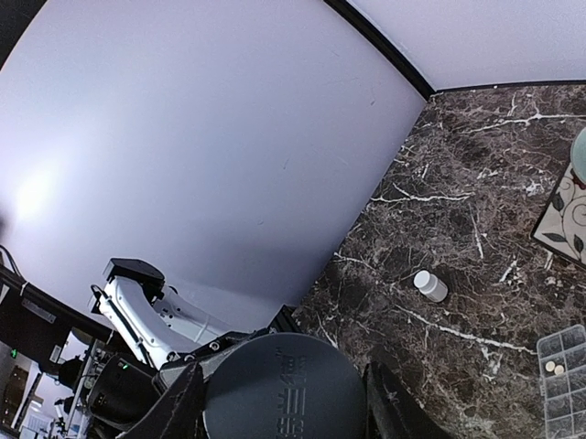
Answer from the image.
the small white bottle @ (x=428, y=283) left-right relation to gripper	Right
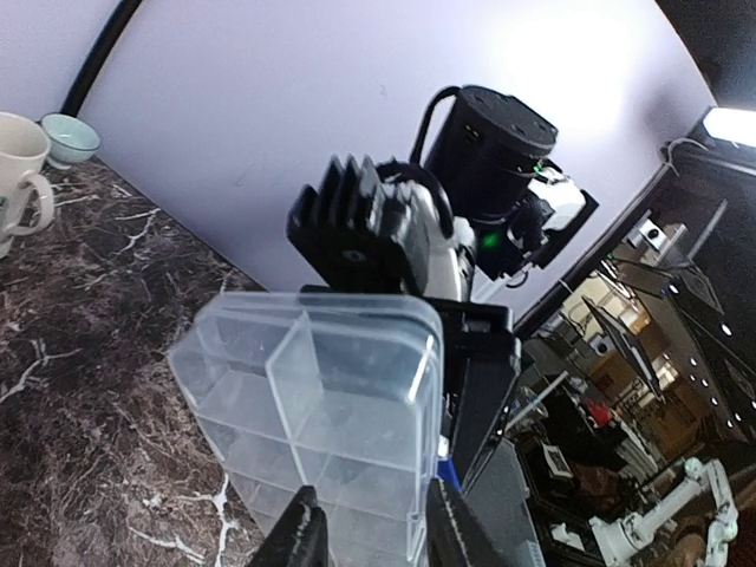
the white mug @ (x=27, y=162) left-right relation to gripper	Left
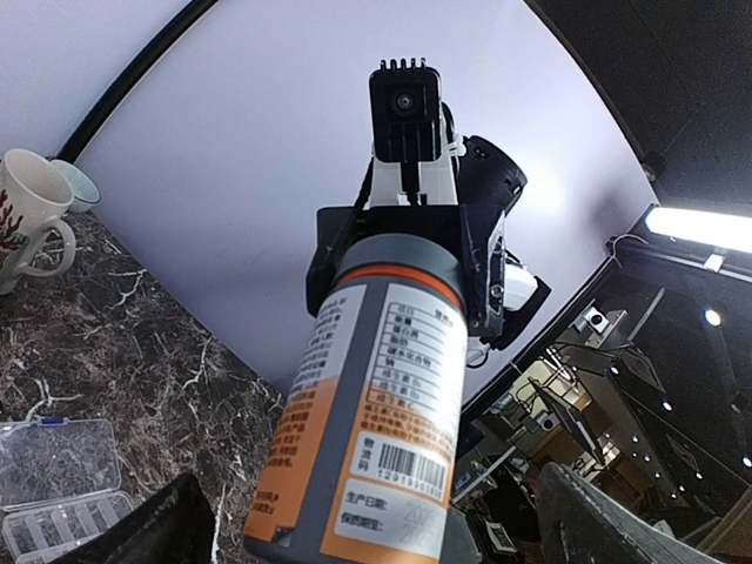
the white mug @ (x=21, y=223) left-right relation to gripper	Left
